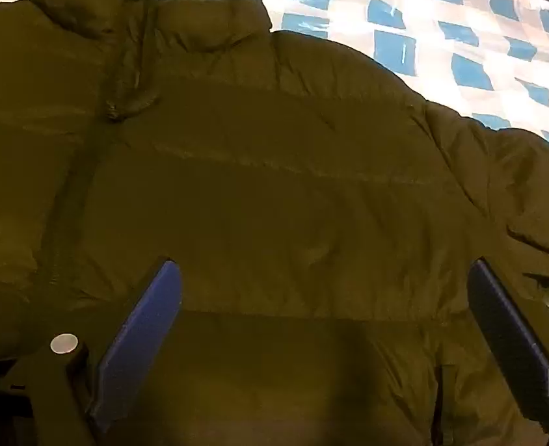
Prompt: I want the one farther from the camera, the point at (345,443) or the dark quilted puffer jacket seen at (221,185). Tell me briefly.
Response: Looks like the dark quilted puffer jacket seen at (221,185).

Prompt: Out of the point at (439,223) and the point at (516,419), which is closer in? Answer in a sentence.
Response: The point at (516,419) is the nearer one.

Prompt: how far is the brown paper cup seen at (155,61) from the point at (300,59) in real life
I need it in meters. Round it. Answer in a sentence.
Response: There isn't a brown paper cup in this view.

